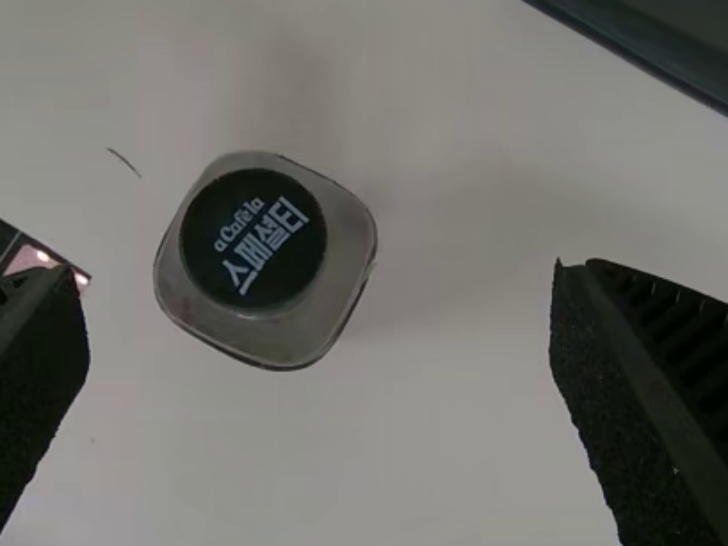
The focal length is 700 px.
1. Between point <48, 356> and point <25, 112>, how far is it, in cm?
28.5 centimeters
2. what depth is point <25, 112> at
(Unit: cm)
34.5 centimeters
3. Depth estimate for point <48, 356>, please. (Unit: cm)
10.5 centimeters
4. How far off is point <406, 13> from point <298, 413>, in cm?
21.2 centimeters
5. Estimate how far from the lens point <298, 413> is. (Unit: cm)
34.0 centimeters
6. I need to know: is point <513, 523> over 22 centimeters from the camera? (Y/N)
Y
